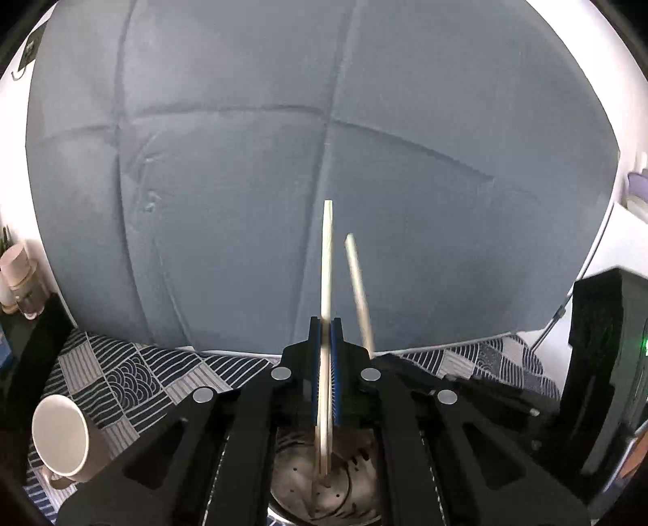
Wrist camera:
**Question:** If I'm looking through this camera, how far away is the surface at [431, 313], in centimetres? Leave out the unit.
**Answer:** 32.6

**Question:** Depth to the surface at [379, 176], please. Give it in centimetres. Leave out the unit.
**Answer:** 20.8

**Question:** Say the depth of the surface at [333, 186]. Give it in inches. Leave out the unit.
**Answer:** 8.2

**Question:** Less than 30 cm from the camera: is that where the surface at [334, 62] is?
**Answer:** yes

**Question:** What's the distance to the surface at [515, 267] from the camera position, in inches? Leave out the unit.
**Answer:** 12.1

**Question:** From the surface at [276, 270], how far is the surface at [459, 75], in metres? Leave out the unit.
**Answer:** 0.271

